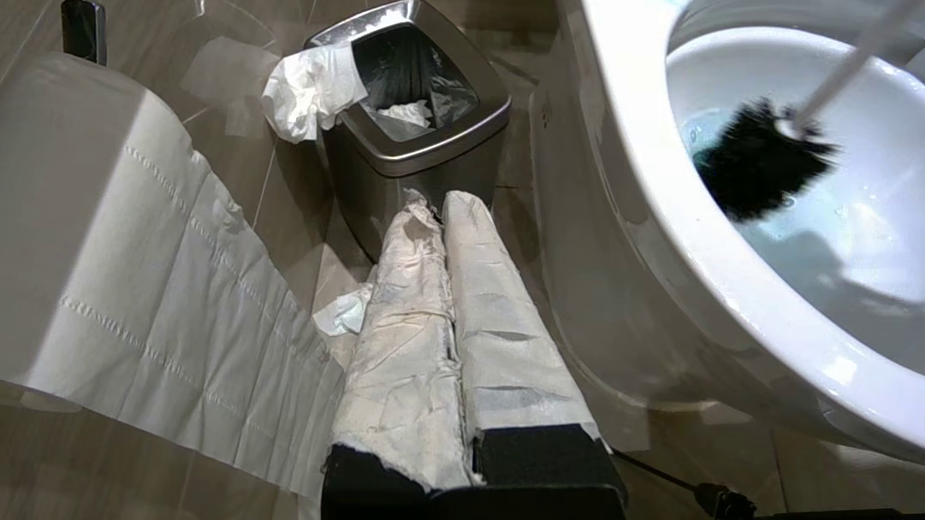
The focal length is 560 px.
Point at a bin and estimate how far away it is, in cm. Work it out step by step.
Location: (428, 144)
Edges: (326, 154), (501, 78)
Size in the image = √((501 − 326)² + (154 − 78)²) = 191 px
Real size ≈ 22.0 cm
Depth = focal length × real size / size in the image = 560 × 22.0 / 191 = 64.5 cm
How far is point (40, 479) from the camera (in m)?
0.290
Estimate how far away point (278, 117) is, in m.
0.590
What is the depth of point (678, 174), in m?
0.402
